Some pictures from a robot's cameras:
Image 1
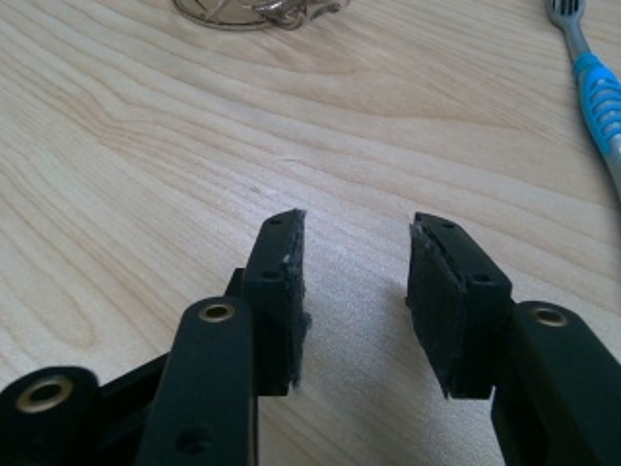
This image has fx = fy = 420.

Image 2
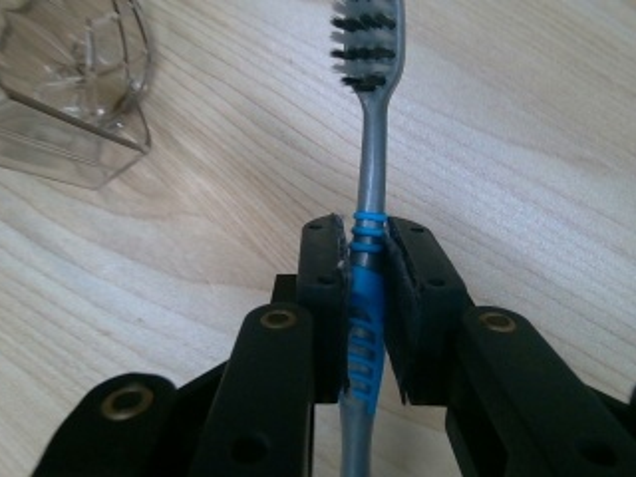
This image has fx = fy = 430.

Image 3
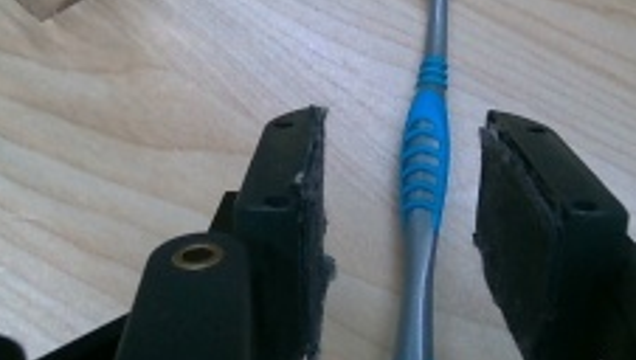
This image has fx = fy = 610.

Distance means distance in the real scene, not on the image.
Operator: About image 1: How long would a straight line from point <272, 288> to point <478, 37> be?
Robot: 15.5 cm
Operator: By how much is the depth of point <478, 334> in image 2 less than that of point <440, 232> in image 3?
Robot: 9.6 cm
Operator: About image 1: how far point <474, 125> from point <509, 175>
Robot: 2.4 cm
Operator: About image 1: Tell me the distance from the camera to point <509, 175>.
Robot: 13.4 cm
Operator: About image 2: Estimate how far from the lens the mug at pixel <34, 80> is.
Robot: 16.9 cm
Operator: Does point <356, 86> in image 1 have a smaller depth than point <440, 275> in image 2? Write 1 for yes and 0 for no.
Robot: 0
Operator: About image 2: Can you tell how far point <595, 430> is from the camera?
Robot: 5.0 cm
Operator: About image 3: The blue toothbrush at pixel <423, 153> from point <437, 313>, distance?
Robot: 4.1 cm
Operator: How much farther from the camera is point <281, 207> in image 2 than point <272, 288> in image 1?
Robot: 8.6 cm
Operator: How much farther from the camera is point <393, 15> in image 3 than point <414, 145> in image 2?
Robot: 2.9 cm
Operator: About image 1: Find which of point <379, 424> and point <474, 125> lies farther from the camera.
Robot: point <474, 125>
